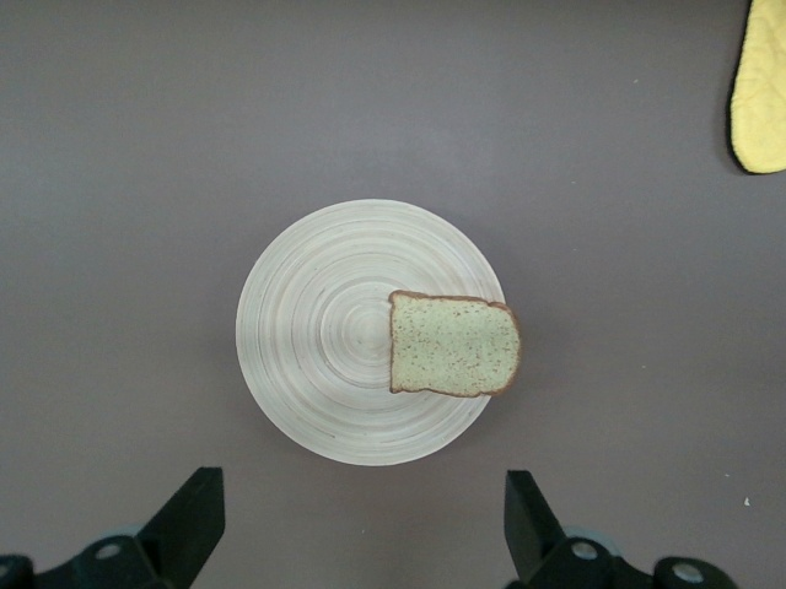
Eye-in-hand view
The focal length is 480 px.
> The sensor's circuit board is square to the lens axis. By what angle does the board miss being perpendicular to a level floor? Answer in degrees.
83
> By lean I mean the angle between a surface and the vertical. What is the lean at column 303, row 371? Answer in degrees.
76
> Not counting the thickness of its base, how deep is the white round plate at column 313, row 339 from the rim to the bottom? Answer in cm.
3.0
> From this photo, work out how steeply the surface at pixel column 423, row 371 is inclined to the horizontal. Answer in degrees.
16
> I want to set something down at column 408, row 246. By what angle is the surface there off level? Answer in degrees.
20
